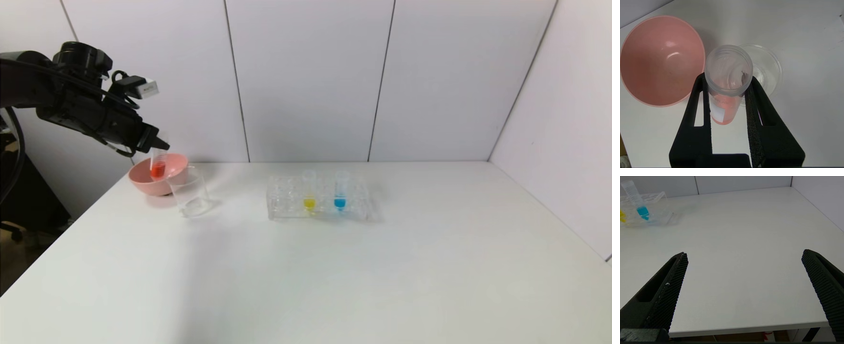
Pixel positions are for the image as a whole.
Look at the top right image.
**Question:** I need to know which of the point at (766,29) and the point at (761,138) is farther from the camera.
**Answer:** the point at (766,29)

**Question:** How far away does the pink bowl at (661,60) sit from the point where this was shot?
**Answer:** 12.0 in

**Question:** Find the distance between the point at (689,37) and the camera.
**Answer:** 10.8 in

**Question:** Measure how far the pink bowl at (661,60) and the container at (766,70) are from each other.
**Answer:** 8.3 in

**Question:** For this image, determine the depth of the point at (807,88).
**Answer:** 12.1 in

